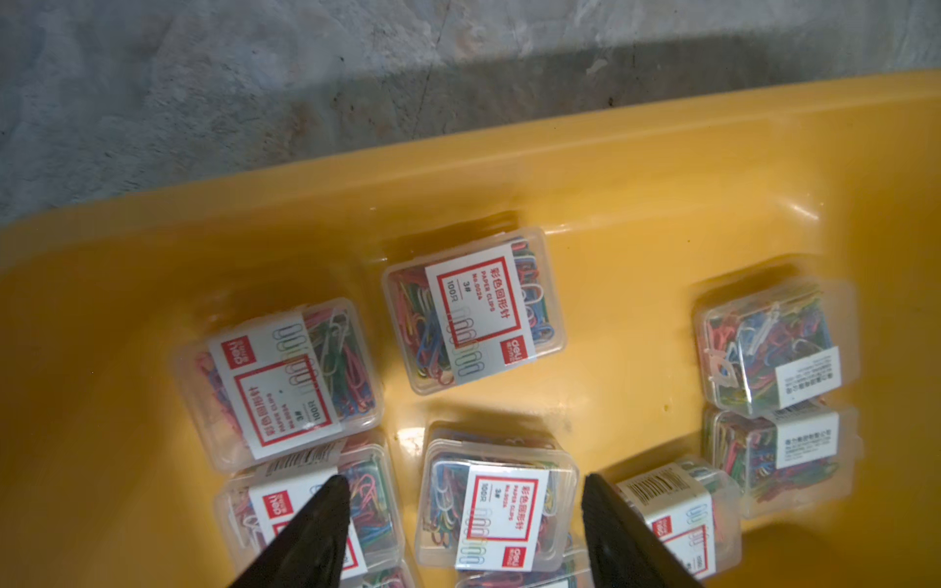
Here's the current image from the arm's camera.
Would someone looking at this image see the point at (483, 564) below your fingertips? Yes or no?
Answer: yes
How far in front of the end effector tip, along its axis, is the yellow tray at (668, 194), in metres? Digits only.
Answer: 0.096
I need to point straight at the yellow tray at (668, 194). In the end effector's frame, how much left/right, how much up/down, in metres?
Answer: right: 0.096, up: 0.060
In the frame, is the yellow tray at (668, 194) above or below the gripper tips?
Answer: above
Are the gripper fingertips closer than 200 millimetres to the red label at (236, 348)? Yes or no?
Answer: yes
